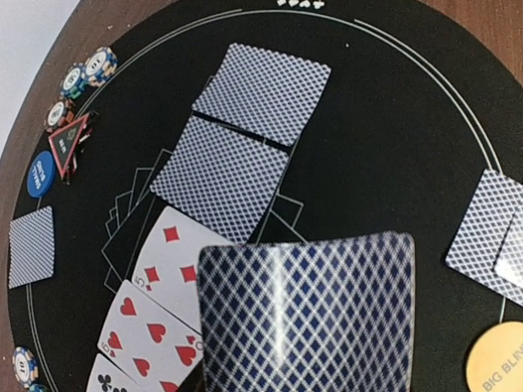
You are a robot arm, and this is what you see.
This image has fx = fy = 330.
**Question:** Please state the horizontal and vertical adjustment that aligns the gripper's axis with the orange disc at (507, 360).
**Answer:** Right by 11.3 cm, then down by 4.8 cm

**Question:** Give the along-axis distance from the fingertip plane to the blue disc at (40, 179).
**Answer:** 18.4 cm

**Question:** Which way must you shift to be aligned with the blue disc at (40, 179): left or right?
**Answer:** Left

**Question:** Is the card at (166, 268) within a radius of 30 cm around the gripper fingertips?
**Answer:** Yes

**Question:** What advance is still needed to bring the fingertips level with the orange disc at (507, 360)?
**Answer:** 2.9 cm

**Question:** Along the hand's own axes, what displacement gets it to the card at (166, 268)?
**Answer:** Left by 8.4 cm, then down by 3.8 cm, then forward by 10.3 cm

